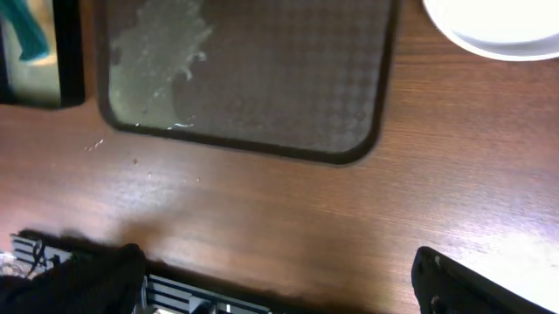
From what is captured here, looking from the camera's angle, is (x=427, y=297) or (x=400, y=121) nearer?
(x=427, y=297)

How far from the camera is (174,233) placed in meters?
0.443

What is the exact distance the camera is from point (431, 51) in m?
0.288

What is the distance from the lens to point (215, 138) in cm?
38.9

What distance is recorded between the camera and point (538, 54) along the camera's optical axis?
0.811ft

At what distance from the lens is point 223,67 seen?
368 millimetres

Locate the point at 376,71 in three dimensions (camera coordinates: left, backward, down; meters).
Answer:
(-0.108, -0.308, -0.092)

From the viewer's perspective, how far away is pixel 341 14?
310mm

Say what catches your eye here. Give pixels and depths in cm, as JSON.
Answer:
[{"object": "dark rail", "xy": [175, 292], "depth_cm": 44.5}]

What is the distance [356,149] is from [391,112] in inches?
2.16

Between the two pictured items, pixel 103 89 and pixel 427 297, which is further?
pixel 103 89

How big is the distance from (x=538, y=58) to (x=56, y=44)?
1.890 feet

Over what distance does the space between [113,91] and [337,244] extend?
40.0 cm

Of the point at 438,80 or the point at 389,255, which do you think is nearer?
the point at 438,80

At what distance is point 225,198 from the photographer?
15.73 inches

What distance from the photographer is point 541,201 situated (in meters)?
0.276

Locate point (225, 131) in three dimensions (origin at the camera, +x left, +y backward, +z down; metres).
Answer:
(0.069, -0.382, -0.033)

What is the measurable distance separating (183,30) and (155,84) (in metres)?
0.086
